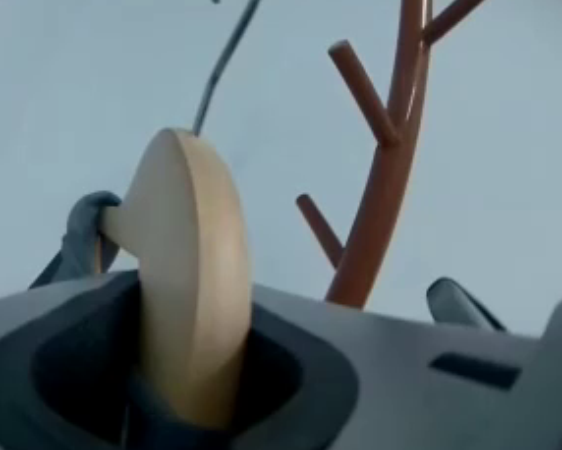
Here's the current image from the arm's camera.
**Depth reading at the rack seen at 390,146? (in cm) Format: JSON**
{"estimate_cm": 23.3}

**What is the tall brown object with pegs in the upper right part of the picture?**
A coat rack

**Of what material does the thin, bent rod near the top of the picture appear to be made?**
Metal

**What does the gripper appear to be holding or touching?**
A wooden clothes hanger

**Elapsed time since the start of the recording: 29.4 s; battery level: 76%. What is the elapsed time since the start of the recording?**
29.4 s

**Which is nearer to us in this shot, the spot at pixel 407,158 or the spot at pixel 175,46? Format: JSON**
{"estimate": "spot at pixel 407,158"}

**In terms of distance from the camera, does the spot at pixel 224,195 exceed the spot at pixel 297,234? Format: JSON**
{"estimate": false}

